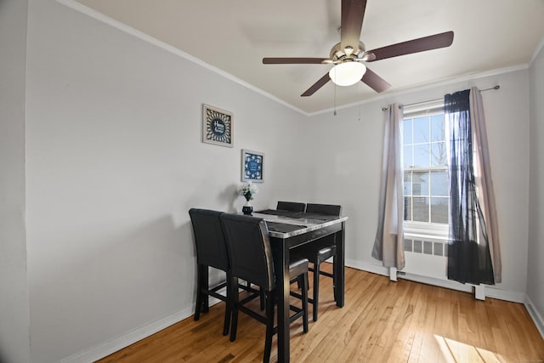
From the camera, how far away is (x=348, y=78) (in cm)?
169

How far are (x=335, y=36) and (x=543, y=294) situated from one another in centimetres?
287

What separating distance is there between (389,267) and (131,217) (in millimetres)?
3132

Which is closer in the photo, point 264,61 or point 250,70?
point 264,61

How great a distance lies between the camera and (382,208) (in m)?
3.10

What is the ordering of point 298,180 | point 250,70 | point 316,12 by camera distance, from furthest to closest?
point 298,180 → point 250,70 → point 316,12

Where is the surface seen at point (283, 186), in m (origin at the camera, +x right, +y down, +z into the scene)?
(0.18, 0.08, 3.53)

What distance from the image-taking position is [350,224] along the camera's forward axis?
3.49 meters

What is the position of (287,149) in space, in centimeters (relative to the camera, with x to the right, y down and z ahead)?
(26, -53, 365)

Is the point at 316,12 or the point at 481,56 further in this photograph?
the point at 481,56

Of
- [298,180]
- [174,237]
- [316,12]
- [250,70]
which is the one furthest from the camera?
[298,180]

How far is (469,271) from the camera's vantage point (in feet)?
8.13

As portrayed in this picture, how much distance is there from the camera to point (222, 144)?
2.53 meters

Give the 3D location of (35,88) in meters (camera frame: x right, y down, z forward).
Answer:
(-1.50, -0.59, 1.40)

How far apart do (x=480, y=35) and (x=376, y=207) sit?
7.07 ft

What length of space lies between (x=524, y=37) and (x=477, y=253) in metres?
2.11

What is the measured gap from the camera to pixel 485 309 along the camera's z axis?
2.28 metres

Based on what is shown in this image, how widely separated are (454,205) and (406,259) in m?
0.89

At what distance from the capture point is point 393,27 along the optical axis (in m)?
1.78

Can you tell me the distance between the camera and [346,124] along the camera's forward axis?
3594mm

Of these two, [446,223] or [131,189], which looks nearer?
[131,189]

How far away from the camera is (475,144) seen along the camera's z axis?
250cm

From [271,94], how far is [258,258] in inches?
96.3
